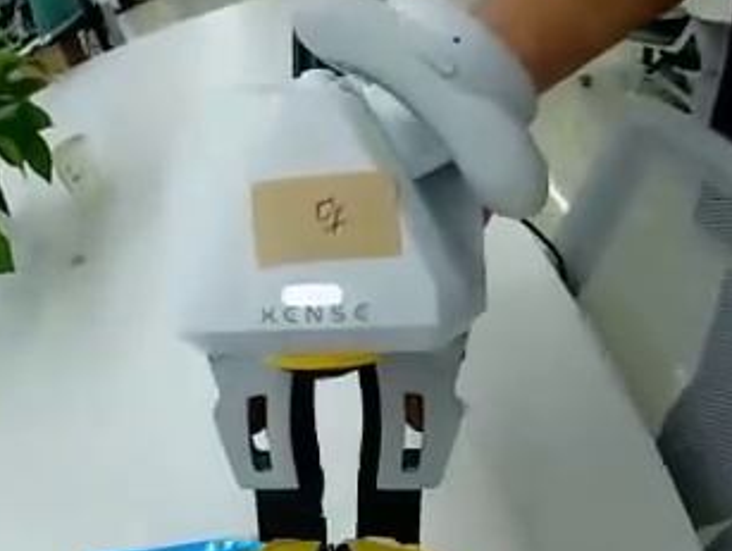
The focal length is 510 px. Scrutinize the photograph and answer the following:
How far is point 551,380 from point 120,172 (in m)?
0.65

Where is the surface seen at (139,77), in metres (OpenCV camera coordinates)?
(-0.526, -0.481, 1.047)

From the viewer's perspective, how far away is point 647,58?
193.3cm

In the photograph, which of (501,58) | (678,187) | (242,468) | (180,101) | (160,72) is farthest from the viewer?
(160,72)

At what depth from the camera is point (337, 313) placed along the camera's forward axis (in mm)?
85

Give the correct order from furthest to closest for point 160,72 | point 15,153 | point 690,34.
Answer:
point 690,34 > point 160,72 > point 15,153

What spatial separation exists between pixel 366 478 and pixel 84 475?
0.30 meters

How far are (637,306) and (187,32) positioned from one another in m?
1.38

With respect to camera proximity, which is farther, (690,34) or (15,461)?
(690,34)

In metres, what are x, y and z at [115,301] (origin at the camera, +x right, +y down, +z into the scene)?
(-0.258, 0.024, 0.476)

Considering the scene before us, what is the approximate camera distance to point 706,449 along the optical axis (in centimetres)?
28.6

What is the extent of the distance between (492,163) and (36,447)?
44.9cm

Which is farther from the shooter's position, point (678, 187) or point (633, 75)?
point (633, 75)

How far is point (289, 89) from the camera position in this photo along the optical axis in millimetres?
95

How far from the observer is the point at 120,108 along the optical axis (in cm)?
91.0

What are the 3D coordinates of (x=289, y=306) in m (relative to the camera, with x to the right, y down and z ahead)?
(-0.013, 0.005, 0.086)

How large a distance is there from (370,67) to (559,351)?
31.7cm

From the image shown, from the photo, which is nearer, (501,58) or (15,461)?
(501,58)

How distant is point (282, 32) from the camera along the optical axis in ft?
3.43

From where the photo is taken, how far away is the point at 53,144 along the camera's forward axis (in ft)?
2.84

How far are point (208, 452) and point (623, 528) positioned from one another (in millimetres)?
291

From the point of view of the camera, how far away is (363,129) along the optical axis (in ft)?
0.29

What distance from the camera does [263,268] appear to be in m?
0.09
